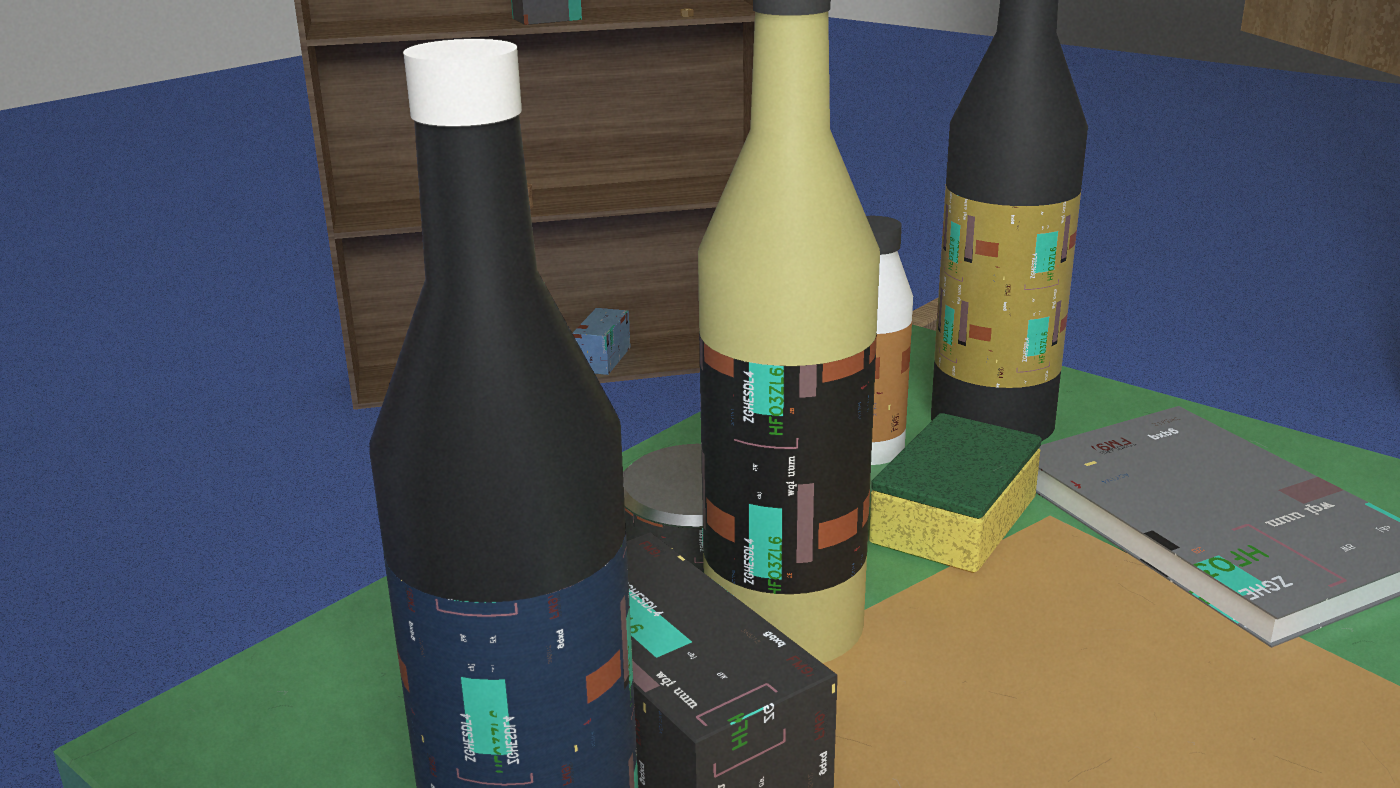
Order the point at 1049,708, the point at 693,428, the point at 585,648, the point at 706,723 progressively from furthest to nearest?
the point at 693,428
the point at 1049,708
the point at 706,723
the point at 585,648

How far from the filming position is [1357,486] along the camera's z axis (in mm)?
733

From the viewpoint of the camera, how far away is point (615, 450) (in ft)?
1.283

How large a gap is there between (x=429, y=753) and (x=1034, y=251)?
18.04 inches

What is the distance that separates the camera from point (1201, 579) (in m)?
0.633

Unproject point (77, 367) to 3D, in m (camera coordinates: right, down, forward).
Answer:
(-1.163, -0.050, 2.444)

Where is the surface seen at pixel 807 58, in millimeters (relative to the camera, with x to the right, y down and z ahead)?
(41, -128, 500)

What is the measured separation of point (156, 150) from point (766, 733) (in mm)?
3894

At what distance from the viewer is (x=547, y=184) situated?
7.662ft

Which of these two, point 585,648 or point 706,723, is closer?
point 585,648

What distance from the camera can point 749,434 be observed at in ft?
1.792

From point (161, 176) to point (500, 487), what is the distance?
362.5cm

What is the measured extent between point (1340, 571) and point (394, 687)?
44.8cm

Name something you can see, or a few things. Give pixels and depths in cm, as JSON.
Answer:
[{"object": "bottle", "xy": [499, 473], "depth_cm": 36.5}]

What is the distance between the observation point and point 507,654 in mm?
388

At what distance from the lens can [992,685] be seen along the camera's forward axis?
22.78 inches

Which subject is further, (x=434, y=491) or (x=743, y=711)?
(x=743, y=711)

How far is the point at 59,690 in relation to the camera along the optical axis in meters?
1.569
